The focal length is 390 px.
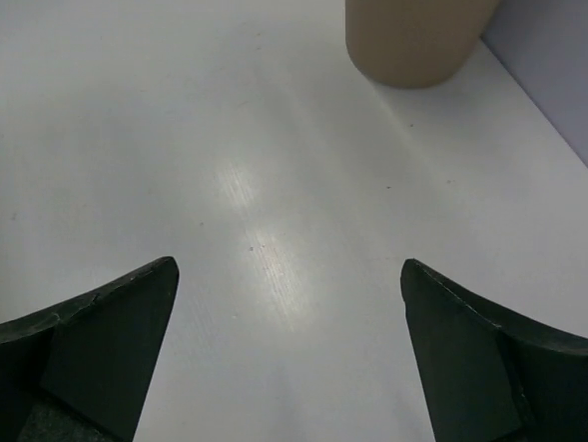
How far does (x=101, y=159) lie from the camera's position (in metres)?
0.474

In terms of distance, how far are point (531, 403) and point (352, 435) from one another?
0.337m

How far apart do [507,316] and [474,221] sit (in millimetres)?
358

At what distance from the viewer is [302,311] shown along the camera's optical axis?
39.7 centimetres

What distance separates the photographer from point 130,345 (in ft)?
0.368

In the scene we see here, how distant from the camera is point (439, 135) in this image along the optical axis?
454 mm

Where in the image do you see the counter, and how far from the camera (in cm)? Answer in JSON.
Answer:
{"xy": [264, 250], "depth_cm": 42.1}

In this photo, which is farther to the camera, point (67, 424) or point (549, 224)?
point (549, 224)

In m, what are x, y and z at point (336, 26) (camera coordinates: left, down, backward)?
(-0.058, -0.261, -0.520)

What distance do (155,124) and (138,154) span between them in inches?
1.75

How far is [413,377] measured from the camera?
36.8 cm

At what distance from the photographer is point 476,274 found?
397 millimetres

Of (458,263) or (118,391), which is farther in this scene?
(458,263)

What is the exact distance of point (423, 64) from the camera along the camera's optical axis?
43.2cm

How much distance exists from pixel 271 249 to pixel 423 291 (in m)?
0.309

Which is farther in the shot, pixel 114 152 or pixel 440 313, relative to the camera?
pixel 114 152

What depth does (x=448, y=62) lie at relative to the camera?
0.439 m

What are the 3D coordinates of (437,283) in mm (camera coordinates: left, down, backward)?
(-42, 18, -112)
